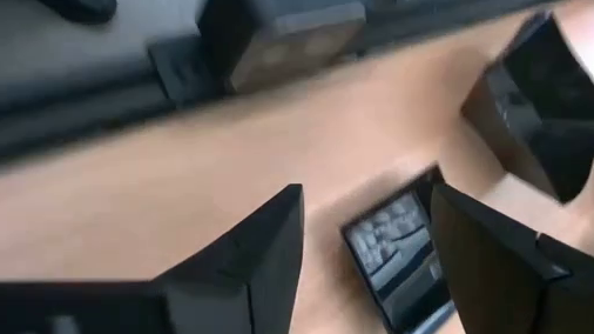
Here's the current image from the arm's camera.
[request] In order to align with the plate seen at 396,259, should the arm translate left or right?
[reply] right
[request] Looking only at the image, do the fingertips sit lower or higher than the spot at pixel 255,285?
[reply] higher
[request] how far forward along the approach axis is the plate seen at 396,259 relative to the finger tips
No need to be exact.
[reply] 5 centimetres
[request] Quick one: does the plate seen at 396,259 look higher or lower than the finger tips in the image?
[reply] lower
